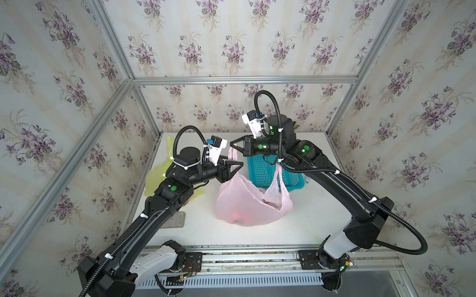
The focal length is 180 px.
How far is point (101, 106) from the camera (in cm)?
77.4
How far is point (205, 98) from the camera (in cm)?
106.7
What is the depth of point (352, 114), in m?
1.047
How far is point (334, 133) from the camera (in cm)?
123.0
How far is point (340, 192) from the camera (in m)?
0.451
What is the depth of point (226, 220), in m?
0.798
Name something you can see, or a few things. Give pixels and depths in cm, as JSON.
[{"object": "aluminium base rail", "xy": [256, 260], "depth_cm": 75.6}]
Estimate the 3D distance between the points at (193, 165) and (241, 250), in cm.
50.2
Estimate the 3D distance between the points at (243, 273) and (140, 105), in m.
0.995
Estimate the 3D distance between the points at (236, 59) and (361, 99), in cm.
69.8
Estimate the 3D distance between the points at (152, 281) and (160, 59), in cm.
97.7
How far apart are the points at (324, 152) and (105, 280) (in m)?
1.137
